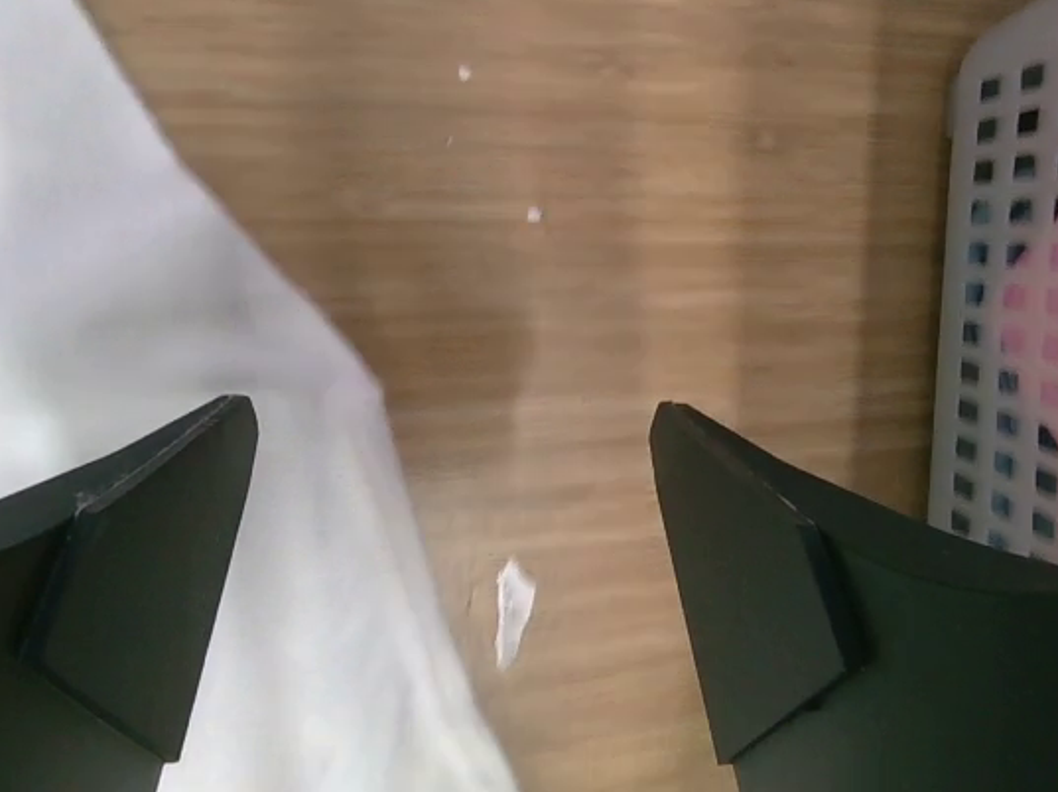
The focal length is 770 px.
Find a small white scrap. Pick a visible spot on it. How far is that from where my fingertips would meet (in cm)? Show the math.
Where the fingertips would meet: pixel (445, 417), depth ~ 14.9 cm
Small white scrap: pixel (517, 590), depth ~ 19.6 cm
Ahead = object depth - fingertip depth = 19.6 - 14.9 = 4.7 cm
Right of the fingertips ~ 1.7 cm
Down from the fingertips ~ 5.0 cm
Total distance = sqrt(ahead**2 + right**2 + down**2) = sqrt(4.7**2 + 1.7**2 + 5.0**2) = 7.1 cm
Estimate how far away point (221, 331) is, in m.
0.169
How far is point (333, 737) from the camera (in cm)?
18.7
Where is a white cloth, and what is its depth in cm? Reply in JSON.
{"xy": [44, 294], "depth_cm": 15.8}
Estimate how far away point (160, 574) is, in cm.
10.7
